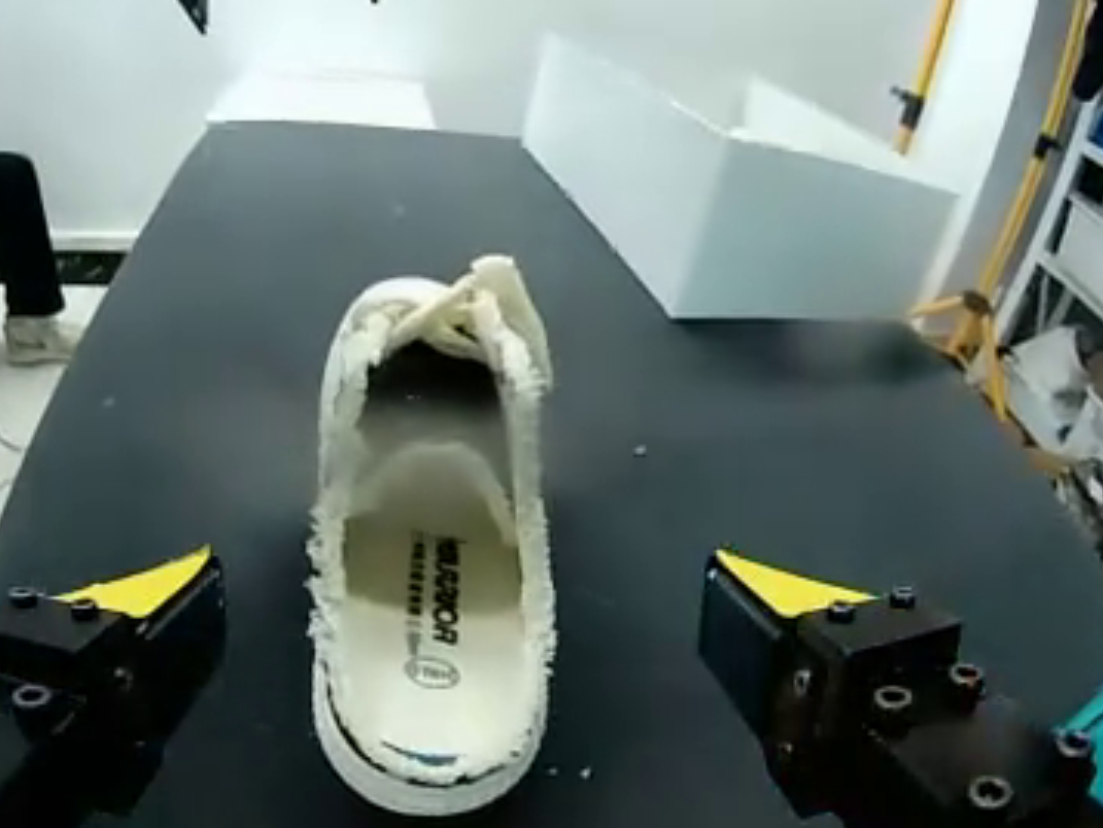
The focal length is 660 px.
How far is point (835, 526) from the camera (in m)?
0.304
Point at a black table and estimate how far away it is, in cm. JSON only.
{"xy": [777, 440], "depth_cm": 35.9}
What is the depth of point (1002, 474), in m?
0.356
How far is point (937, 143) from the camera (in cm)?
159.8
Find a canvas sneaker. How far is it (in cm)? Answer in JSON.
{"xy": [431, 502], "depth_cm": 22.6}
